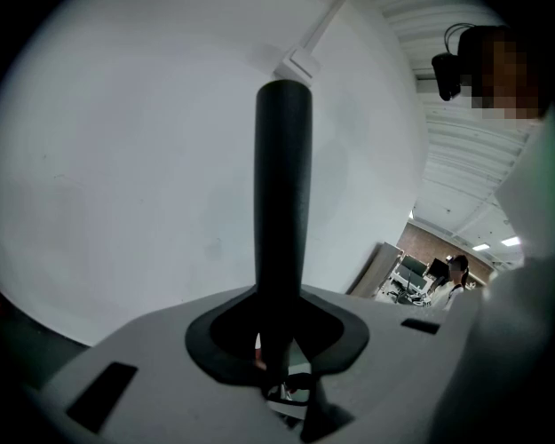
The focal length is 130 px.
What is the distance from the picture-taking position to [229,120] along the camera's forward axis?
0.705 ft

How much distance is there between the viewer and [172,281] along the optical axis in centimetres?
27.7

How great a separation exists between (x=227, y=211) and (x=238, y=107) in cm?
22.1

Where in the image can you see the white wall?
(123, 193)

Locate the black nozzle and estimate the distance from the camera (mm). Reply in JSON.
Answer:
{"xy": [283, 193], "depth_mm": 61}

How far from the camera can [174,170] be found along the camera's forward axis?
0.670ft

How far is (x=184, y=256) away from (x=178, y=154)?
0.731ft

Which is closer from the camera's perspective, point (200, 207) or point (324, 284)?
point (200, 207)

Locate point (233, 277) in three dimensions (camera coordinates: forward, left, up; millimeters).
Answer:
(366, 127, -163)

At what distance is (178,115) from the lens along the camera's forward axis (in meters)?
0.168

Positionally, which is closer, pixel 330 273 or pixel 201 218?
pixel 201 218

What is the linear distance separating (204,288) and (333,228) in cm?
48.9

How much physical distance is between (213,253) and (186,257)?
0.066m

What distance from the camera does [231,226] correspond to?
0.305 metres

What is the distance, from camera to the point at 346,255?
2.189ft

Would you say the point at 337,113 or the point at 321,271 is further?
the point at 321,271

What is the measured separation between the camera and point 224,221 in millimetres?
292

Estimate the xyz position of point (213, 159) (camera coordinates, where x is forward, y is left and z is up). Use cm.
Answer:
(23.2, 12.4, 12.2)

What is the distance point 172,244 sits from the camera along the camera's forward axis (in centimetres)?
25.0
